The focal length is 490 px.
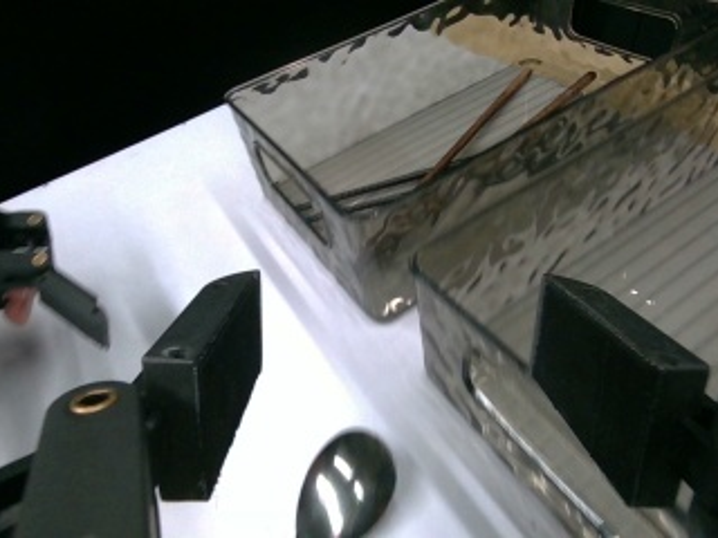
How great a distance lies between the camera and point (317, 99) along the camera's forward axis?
1.086ft

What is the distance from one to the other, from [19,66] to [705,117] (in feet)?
1.716

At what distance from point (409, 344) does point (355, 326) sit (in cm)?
3.1

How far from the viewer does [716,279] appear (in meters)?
0.240

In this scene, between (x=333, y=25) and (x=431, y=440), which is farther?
(x=333, y=25)

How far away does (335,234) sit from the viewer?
228 millimetres

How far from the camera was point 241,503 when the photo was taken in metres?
0.205

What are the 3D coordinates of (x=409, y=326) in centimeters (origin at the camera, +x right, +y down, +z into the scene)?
(2.6, 2.9, 25.1)

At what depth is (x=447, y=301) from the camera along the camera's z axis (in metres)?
0.164

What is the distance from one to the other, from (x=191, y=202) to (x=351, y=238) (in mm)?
189

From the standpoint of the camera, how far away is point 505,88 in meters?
0.386

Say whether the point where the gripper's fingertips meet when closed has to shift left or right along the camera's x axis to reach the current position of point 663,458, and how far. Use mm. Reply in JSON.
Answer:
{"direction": "right", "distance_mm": 37}

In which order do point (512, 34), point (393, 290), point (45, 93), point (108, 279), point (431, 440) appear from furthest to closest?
1. point (45, 93)
2. point (512, 34)
3. point (108, 279)
4. point (393, 290)
5. point (431, 440)

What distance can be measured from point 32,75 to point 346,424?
438 mm

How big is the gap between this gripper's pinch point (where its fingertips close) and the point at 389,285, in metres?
0.125

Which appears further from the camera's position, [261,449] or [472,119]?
[472,119]

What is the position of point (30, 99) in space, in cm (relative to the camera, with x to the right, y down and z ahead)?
(-30.4, -15.7, 44.1)

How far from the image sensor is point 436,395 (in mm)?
223

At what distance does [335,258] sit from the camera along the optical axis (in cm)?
25.5

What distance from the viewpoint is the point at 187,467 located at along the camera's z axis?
70 mm

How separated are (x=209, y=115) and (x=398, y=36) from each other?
19.4cm

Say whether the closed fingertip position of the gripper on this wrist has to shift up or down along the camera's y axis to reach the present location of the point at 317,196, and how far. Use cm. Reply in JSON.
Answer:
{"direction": "up", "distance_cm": 3.9}

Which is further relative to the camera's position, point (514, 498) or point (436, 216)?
point (436, 216)

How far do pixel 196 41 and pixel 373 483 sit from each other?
18.40 inches

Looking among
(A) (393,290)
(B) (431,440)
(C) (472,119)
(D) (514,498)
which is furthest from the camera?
(C) (472,119)

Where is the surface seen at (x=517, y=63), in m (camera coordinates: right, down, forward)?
(0.132, -0.171, 0.407)

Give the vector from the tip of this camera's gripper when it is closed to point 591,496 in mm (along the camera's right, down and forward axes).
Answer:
(67, 65, 42)
